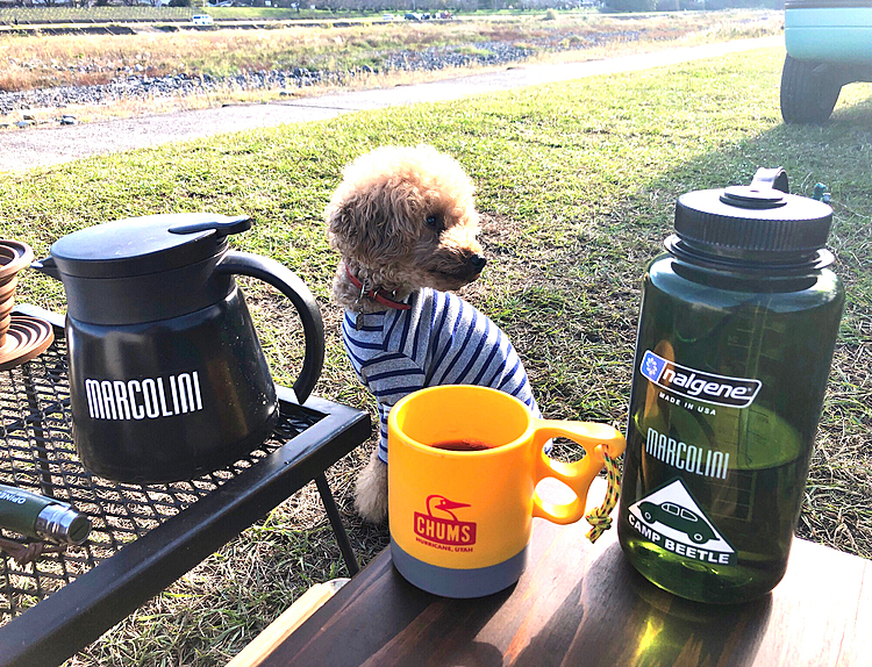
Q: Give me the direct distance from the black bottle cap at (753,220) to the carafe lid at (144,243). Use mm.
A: 305mm
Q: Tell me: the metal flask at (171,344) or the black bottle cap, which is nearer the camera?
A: The black bottle cap
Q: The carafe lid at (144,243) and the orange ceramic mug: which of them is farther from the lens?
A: The carafe lid
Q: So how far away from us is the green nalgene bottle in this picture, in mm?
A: 370mm
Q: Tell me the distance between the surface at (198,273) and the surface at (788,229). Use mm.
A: 297mm
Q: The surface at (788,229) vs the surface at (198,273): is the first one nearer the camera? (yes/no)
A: Yes
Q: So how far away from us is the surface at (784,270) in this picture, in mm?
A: 359mm
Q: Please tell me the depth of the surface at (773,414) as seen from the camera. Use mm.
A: 375mm
